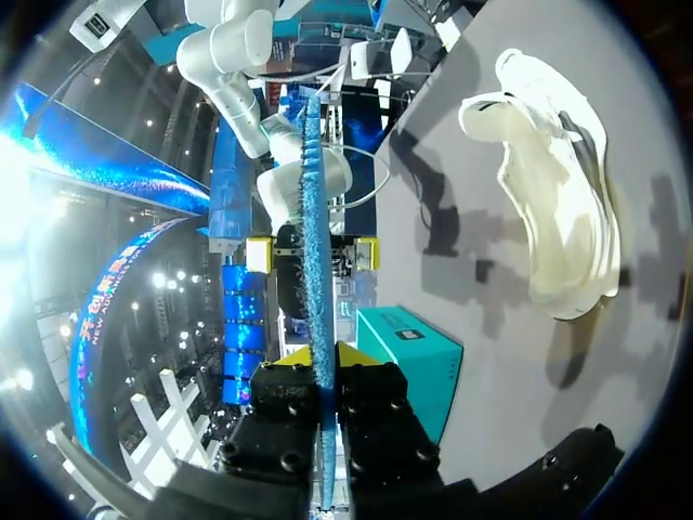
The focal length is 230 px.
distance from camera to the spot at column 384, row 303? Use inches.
34.3 inches
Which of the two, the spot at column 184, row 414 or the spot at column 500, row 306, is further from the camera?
the spot at column 184, row 414
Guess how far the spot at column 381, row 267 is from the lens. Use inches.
36.0 inches
